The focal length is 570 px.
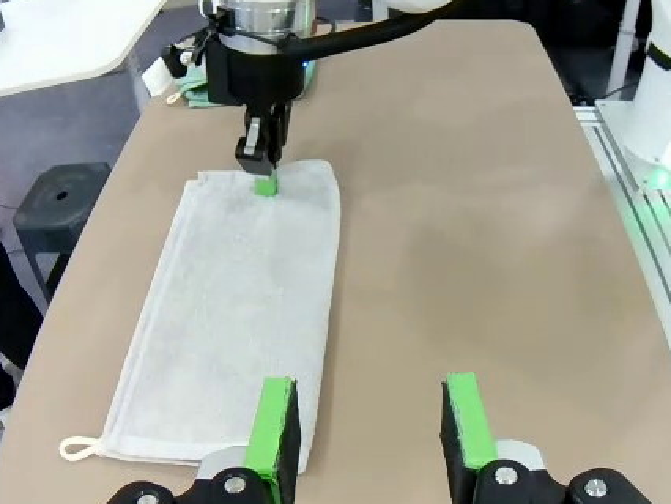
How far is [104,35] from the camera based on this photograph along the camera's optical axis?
1039mm

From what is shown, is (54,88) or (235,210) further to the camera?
(54,88)

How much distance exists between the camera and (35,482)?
1.359 ft

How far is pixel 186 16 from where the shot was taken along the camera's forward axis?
310.4 cm

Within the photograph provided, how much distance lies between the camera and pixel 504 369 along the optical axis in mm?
451

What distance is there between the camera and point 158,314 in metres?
0.527

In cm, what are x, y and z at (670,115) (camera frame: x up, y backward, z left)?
(20.6, -73.9, -49.8)

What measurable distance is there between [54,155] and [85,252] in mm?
2037

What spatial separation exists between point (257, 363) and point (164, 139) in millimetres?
384

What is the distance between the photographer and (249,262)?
56.2 centimetres

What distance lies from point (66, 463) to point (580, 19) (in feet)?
9.306

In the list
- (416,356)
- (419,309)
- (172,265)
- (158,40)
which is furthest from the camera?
(158,40)

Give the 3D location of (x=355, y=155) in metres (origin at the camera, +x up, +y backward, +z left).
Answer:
(0.113, -0.662, -0.022)

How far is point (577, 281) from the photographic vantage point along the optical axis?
0.503m

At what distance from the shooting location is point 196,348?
49.7 cm

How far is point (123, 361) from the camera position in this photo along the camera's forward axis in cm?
49.5

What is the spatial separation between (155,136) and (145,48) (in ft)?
8.071

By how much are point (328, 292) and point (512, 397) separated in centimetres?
19.1

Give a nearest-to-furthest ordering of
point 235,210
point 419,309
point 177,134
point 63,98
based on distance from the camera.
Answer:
point 419,309, point 235,210, point 177,134, point 63,98

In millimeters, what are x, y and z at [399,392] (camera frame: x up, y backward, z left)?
(-113, -448, -50)

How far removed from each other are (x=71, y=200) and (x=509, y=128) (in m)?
1.174

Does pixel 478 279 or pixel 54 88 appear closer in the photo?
pixel 478 279

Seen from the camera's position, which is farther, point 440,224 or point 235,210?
point 235,210
